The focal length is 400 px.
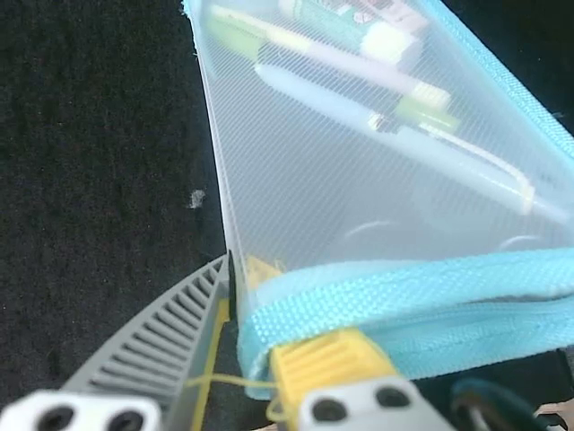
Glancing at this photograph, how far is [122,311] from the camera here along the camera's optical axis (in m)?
0.275

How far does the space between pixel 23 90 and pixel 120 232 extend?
0.118 m

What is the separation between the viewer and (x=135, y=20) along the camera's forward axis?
27.1cm

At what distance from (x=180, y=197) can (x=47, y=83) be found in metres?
0.119

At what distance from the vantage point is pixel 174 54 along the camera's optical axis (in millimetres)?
269

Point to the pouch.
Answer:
[359, 180]

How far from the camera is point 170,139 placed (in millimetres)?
270

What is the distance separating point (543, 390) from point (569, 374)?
0.021 metres

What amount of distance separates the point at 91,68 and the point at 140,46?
0.121 feet

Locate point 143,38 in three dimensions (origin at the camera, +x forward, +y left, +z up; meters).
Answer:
(0.270, 0.095, 0.121)

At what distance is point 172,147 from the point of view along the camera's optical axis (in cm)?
27.0

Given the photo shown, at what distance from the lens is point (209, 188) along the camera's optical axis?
0.269m

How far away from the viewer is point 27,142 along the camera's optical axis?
277 mm

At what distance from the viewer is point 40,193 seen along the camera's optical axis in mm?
277

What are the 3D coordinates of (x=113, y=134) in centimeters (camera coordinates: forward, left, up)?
(27.2, 11.6, 5.7)
